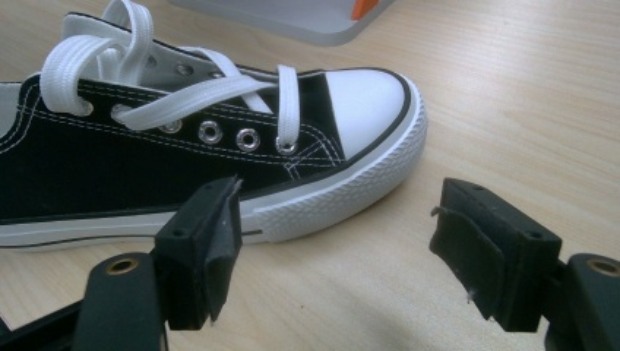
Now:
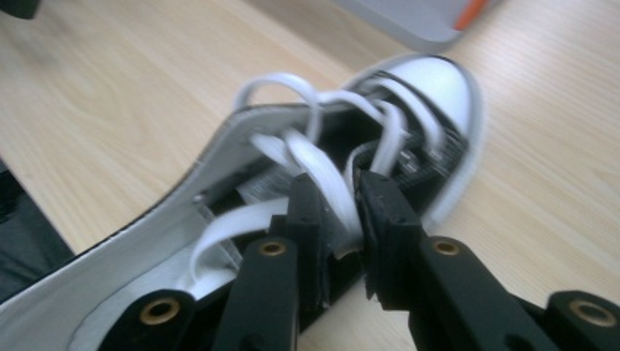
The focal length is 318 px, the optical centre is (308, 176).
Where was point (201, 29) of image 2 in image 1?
hidden
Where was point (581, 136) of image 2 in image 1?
[486, 85]
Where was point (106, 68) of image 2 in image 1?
hidden
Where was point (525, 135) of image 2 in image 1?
[430, 94]
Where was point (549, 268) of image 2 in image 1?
hidden
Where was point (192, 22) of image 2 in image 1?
hidden
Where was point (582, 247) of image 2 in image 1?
[495, 183]
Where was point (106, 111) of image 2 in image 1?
hidden
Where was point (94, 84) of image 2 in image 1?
hidden
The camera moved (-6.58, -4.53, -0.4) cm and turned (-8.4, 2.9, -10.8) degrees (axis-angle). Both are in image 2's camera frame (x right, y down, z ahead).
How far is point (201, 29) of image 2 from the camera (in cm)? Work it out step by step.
In image 1: hidden, so can't triangulate
Estimated depth ≈ 26.2 cm
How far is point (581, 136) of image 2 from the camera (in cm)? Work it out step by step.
In image 1: (486, 85)
Lens distortion: small
Corrected for the turn = (486, 85) rotated by (8.4, -2.9, 10.8) degrees = (491, 71)
Shift in x = 491 - 581 = -90 px
Pixels from centre = 491 - 308 = 183 px
Depth = (focal length × move right - pixels from centre × move ahead) / shift = (318 × (-6.58) - 183 × (-0.4)) / (-90) = (-2092.44 - (-73.2)) / (-90) = -2019.24 / (-90) = 22.4 cm
